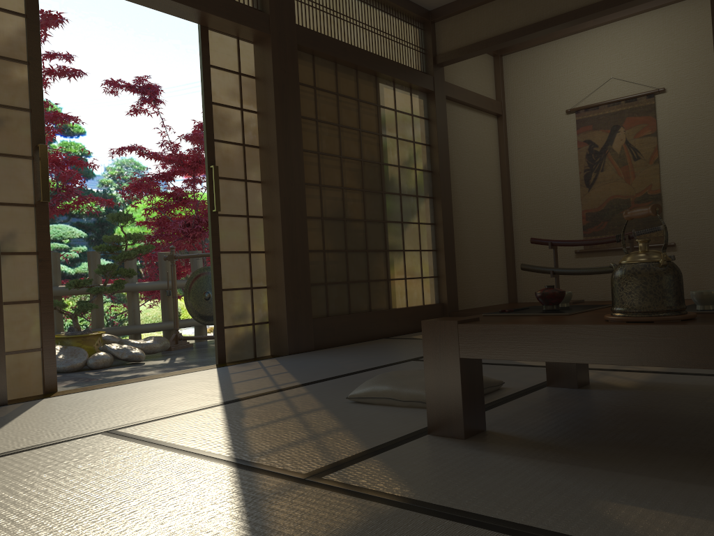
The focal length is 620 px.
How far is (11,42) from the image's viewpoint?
3192 mm

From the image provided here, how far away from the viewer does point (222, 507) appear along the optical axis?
1.38 metres

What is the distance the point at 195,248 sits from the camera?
7979 millimetres

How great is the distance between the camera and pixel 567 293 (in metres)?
2.21

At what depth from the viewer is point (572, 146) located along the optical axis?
6.44 metres

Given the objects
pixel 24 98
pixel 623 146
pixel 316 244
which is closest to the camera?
pixel 24 98

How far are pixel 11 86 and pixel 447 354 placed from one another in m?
2.72

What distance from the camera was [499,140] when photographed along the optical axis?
272 inches

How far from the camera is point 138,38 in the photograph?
10.2 m

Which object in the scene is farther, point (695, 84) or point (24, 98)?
point (695, 84)

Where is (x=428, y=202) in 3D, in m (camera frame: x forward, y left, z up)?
(5.82, -0.67, 0.61)

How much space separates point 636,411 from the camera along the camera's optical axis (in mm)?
2042

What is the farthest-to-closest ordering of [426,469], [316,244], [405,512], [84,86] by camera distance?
[84,86]
[316,244]
[426,469]
[405,512]

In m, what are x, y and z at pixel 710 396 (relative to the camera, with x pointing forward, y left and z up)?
(2.21, -1.26, -0.46)

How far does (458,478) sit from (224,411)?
48.3 inches

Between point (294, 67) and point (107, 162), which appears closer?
point (294, 67)

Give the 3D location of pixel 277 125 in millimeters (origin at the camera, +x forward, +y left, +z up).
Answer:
(4292, 554, 985)

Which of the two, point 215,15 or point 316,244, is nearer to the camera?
point 215,15

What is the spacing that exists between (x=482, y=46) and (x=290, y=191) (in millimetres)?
2459

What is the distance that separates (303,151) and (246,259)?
3.10 ft

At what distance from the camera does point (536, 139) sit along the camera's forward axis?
670 cm

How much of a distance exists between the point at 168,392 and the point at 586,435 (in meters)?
1.96

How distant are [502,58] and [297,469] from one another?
6303 mm
